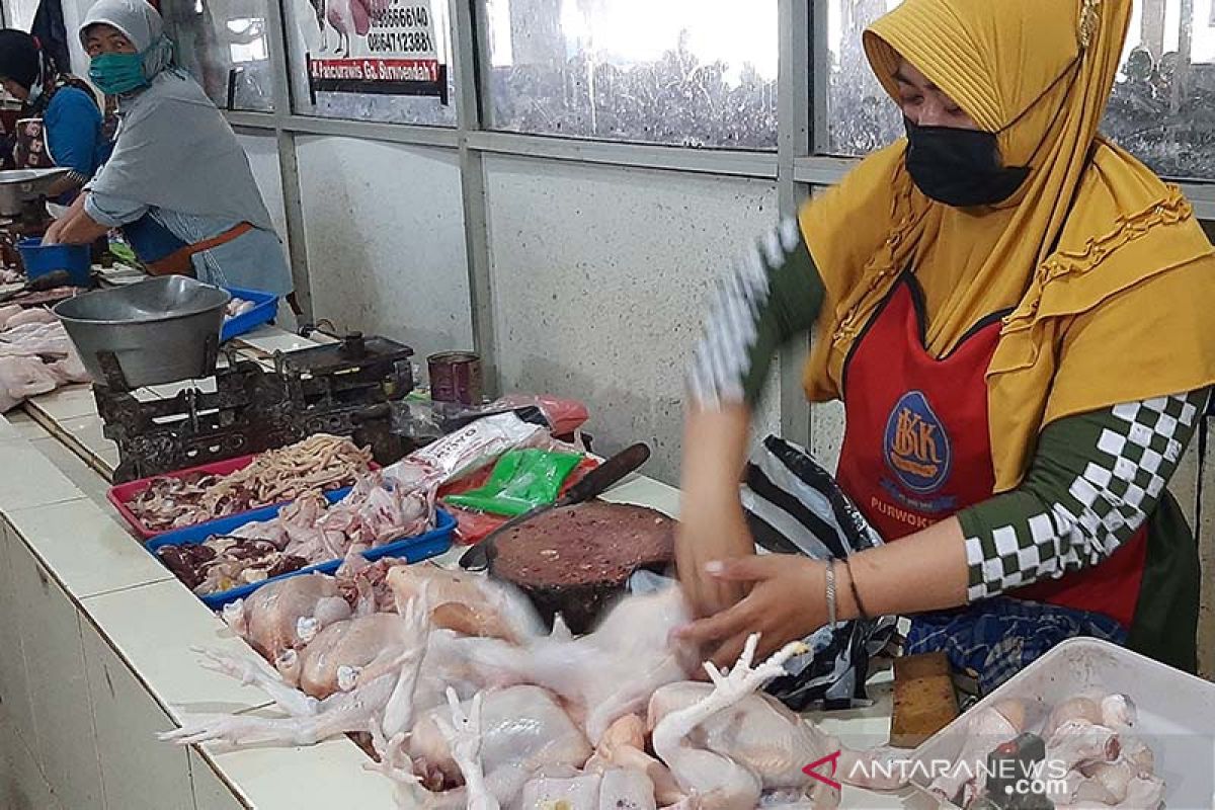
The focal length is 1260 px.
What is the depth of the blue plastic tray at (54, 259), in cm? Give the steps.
Edges: (20, 259), (91, 265)
Real span parallel to the image plane ≈ 25.8 cm
Apparent span = √((91 − 20)² + (265 − 259)²) = 71 px
Distance from the camera = focal length × real span / apparent span = 1260 × 25.8 / 71 = 457.9 cm
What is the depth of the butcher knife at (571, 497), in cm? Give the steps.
Edges: (461, 566), (649, 447)
Real span parallel to the image plane ≈ 40.7 cm
Apparent span = √((649 − 461)² + (566 − 447)²) = 222 px
Distance from the camera = focal length × real span / apparent span = 1260 × 40.7 / 222 = 231.0 cm
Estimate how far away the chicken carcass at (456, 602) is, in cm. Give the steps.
Edges: (386, 581), (541, 622)
Real span parallel to the image plane ≈ 21.4 cm
Apparent span = √((541 − 386)² + (622 − 581)²) = 160 px
Distance from the camera = focal length × real span / apparent span = 1260 × 21.4 / 160 = 168.5 cm
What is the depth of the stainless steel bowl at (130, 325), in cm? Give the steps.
Edges: (63, 328), (230, 298)
Real span parallel to the image plane ≈ 36.0 cm
Apparent span = √((230 − 63)² + (328 − 298)²) = 170 px
Distance from the camera = focal length × real span / apparent span = 1260 × 36.0 / 170 = 266.8 cm
